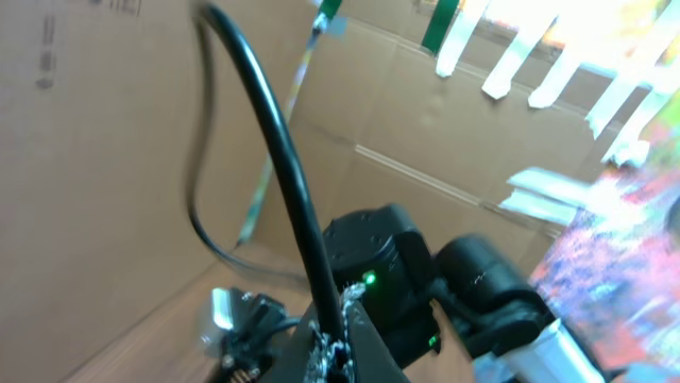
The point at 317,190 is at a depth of 106 centimeters.
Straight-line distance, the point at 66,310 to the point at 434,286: 57 centimeters.
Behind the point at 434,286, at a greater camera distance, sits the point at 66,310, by 28 centimeters.
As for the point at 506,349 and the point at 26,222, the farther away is the point at 26,222.
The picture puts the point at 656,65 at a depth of 76 centimeters.
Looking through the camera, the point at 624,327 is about 94 centimeters away.
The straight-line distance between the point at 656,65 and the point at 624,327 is 68 centimeters.
